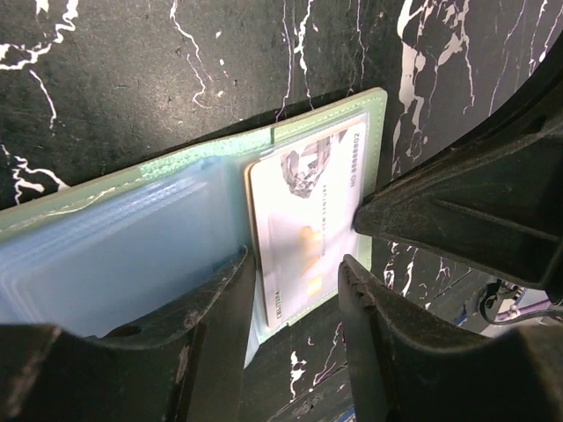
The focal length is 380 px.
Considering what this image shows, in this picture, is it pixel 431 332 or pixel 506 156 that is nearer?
pixel 431 332

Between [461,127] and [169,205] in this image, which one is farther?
[461,127]

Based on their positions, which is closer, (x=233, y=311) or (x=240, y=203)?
(x=233, y=311)

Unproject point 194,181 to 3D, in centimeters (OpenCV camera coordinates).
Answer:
(-2.7, -0.9, 12.3)

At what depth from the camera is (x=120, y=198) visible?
111 mm

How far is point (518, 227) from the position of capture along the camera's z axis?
142mm

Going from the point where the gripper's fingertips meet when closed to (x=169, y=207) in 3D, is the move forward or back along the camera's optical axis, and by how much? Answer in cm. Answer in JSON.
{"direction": "back", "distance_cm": 2.8}

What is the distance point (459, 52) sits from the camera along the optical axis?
18.4cm

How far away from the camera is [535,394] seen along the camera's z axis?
0.099 feet

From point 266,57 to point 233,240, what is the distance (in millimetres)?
66

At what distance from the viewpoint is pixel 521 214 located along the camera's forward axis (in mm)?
144

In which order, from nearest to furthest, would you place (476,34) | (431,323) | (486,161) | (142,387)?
(142,387), (431,323), (486,161), (476,34)

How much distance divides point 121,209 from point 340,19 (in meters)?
0.098

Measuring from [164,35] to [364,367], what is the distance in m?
0.098

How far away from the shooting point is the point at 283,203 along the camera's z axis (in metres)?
0.145

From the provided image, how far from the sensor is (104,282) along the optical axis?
0.382ft

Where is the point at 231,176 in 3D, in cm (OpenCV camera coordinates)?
(-1.7, -1.2, 13.1)

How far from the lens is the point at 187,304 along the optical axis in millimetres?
92

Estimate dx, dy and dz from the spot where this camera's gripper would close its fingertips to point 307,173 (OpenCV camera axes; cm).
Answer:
(0.5, -3.3, -0.4)

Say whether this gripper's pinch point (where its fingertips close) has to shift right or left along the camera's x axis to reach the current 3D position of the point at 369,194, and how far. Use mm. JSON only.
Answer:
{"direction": "right", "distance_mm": 36}

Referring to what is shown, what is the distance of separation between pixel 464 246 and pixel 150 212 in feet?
0.414

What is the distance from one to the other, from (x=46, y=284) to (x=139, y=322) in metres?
0.042

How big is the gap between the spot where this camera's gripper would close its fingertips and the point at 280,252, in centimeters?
0.9

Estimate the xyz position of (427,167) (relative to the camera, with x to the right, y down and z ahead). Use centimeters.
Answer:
(6.1, -1.8, 15.7)

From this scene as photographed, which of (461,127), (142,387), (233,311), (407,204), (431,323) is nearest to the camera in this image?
(142,387)

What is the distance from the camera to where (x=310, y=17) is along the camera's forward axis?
126 millimetres
